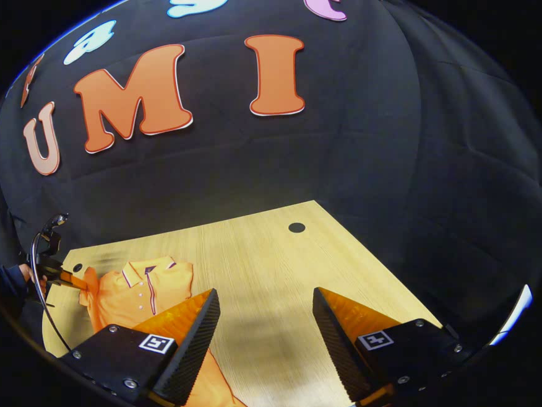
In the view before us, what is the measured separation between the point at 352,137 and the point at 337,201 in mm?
301

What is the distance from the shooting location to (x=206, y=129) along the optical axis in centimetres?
50.9

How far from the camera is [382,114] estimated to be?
0.528 m

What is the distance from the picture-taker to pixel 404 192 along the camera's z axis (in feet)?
1.965

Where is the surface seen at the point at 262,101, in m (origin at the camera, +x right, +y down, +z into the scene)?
(-0.020, -0.331, 0.502)

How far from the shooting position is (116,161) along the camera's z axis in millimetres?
467

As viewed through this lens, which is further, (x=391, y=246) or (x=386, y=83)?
(x=391, y=246)

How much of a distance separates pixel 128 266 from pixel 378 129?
946mm

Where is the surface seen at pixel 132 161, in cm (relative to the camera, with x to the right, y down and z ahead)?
(-41.9, -15.0, 48.7)

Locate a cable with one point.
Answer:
(39, 290)

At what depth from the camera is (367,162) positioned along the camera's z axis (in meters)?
0.644

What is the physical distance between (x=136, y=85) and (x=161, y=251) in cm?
59.0

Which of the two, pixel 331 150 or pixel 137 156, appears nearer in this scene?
pixel 137 156

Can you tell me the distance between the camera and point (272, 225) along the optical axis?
64.5 cm

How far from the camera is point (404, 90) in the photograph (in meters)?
0.436

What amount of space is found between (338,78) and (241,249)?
26.86 inches

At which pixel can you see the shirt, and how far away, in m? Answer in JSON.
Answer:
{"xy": [141, 293], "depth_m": 0.380}

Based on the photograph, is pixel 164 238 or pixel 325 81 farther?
pixel 164 238

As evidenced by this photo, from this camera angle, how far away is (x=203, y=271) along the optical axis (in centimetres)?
46.9
